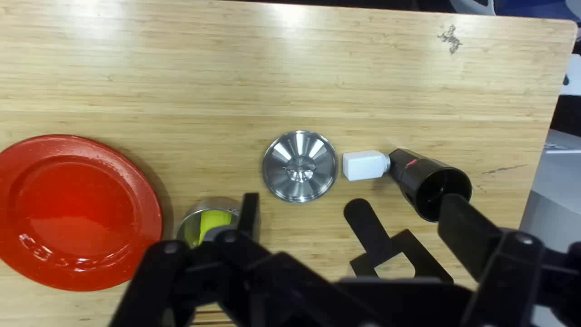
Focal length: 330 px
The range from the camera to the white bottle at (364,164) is 49.9 centimeters.
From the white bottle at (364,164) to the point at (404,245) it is 16.6 centimeters.
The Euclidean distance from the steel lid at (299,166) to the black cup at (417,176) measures 17.3 centimeters.
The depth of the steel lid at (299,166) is 51.8 centimeters.
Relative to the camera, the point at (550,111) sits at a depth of 54.4 centimeters.
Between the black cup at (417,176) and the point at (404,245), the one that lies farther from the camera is the point at (404,245).
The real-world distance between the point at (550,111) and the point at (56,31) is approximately 73.4 centimeters.
